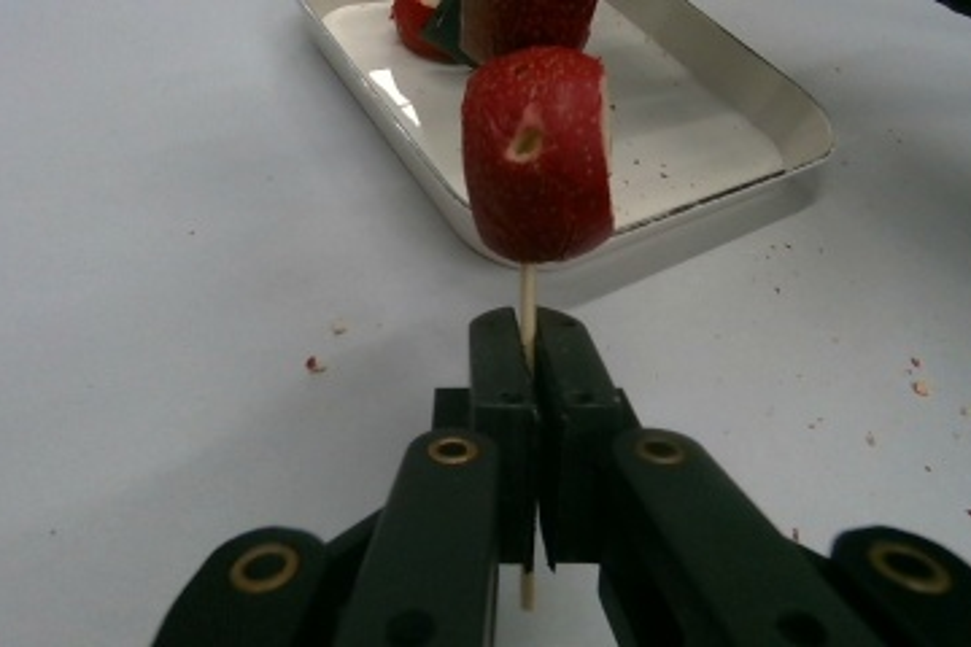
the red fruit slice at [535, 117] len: 2.8cm
